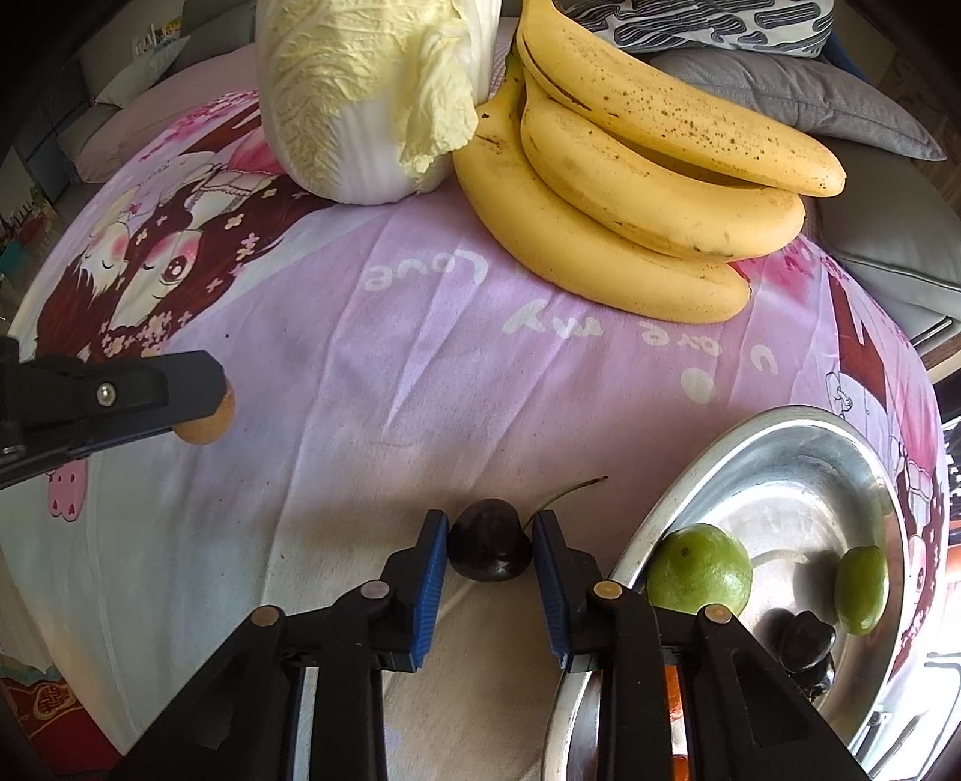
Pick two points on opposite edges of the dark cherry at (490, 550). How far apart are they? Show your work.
Actual span ≈ 2.8 cm
Edges: (490, 498), (490, 582)
Span in the image = 582 - 498 = 84 px
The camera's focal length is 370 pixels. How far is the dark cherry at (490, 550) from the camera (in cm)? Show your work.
Distance = focal length · actual span / span in the image = 370 · 2.8 / 84 = 12.3 cm
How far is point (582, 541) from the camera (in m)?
0.128
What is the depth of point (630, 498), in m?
0.133
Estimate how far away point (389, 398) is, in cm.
14.0
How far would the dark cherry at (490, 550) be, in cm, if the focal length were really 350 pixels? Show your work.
Distance = focal length · actual span / span in the image = 350 · 2.8 / 84 = 11.7 cm
